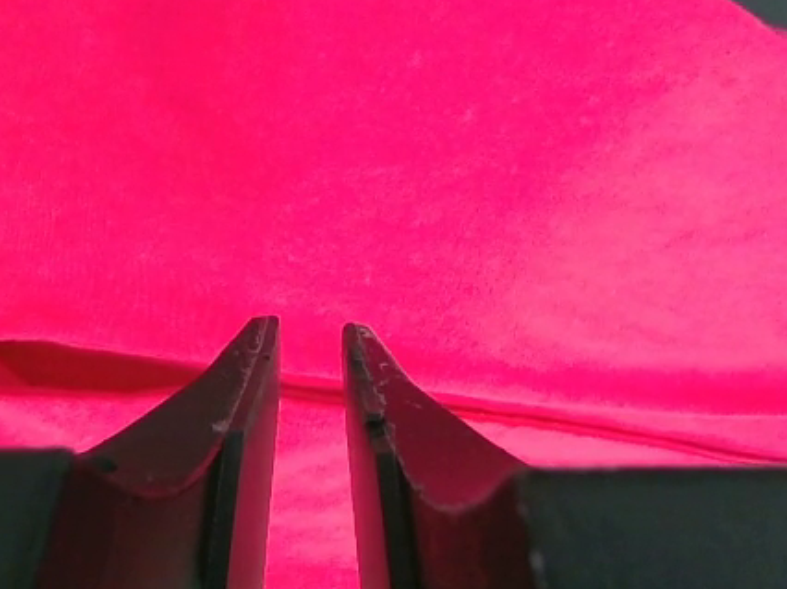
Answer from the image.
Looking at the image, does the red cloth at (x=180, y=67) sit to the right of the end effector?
No.
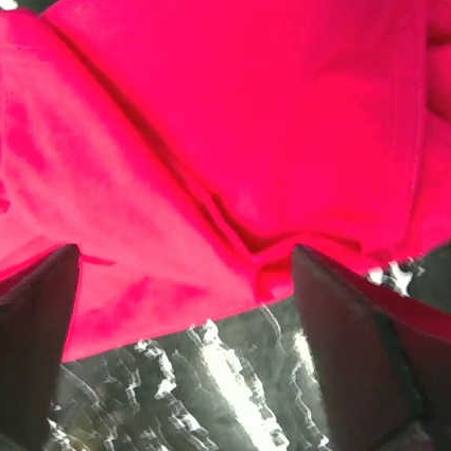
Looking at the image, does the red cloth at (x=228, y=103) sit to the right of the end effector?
Yes.
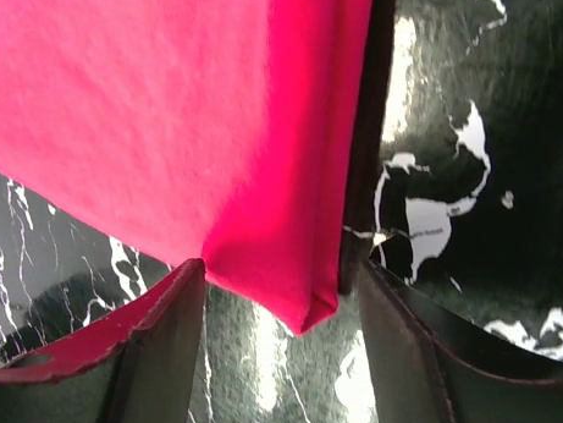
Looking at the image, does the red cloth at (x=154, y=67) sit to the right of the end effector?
No.
